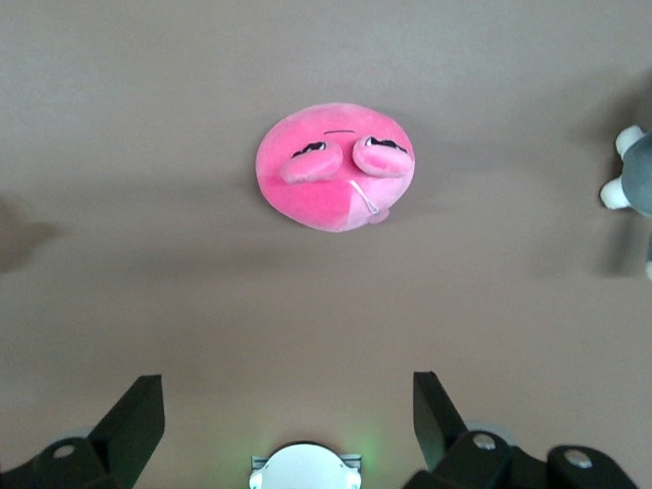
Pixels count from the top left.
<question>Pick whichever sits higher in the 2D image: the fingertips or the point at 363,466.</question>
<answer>In the 2D image, the fingertips appear higher than the point at 363,466.</answer>
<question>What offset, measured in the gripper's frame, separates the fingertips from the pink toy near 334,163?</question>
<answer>Roughly 3.0 cm to the right, 9.0 cm up and 24.6 cm forward.</answer>
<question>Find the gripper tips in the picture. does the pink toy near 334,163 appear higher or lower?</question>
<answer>In the picture, the pink toy near 334,163 appears higher than the gripper tips.</answer>
